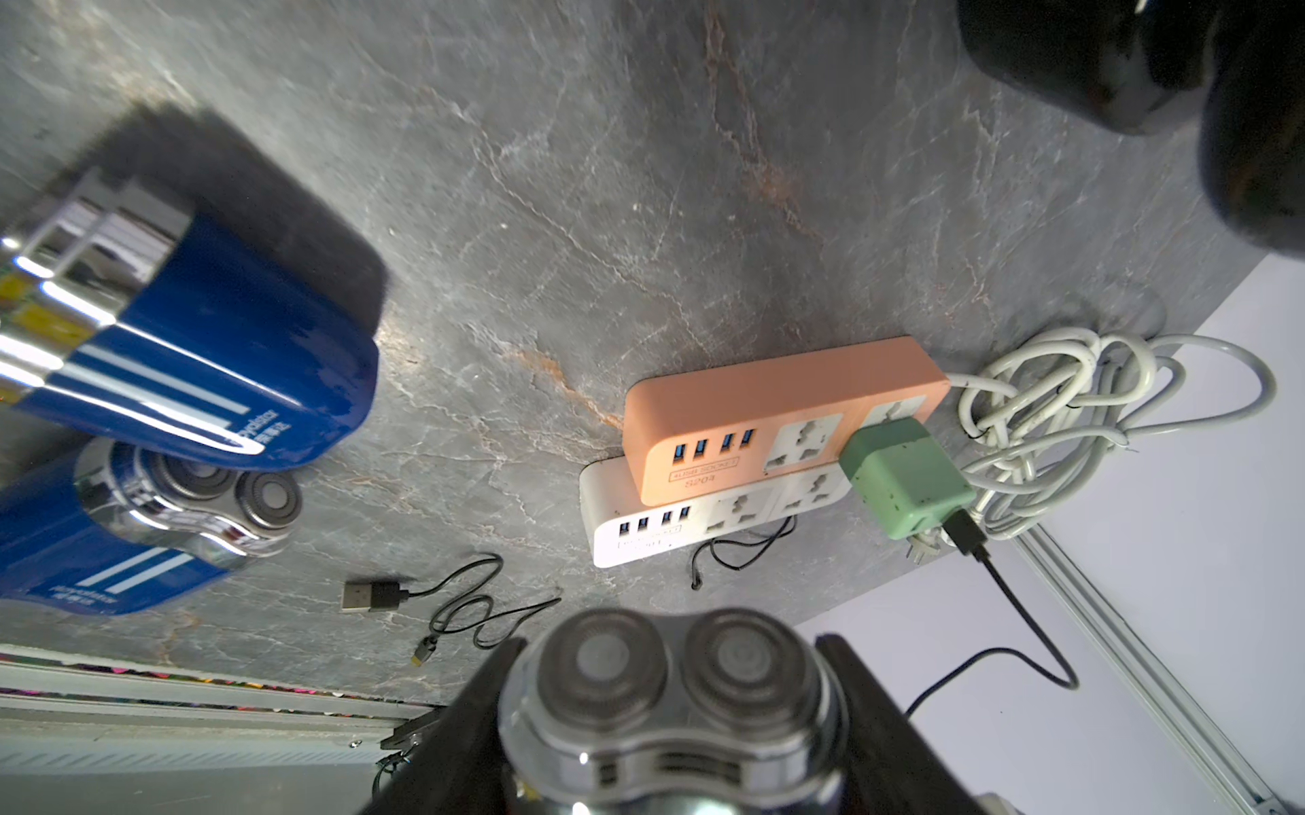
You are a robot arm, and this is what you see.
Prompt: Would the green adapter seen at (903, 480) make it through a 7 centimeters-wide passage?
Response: yes

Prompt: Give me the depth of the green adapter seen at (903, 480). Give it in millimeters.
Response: roughly 208 millimeters

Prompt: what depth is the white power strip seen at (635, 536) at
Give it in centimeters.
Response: roughly 23 centimeters

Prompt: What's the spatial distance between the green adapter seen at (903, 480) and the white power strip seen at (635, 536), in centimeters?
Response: roughly 13 centimeters

